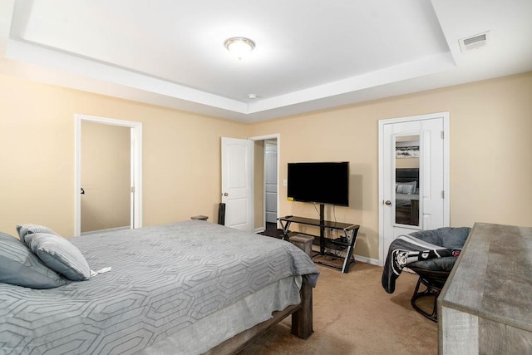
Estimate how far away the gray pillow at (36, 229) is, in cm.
173.7
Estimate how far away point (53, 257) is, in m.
1.342
